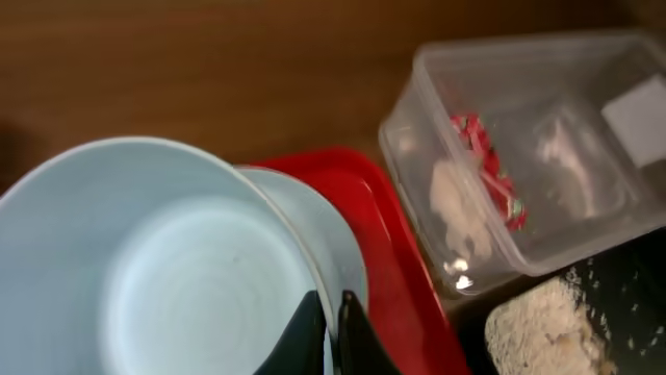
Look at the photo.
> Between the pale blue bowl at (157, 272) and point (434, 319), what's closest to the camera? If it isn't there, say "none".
pale blue bowl at (157, 272)
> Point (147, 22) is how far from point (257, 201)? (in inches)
12
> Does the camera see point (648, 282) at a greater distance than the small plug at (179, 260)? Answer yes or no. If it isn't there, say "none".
none
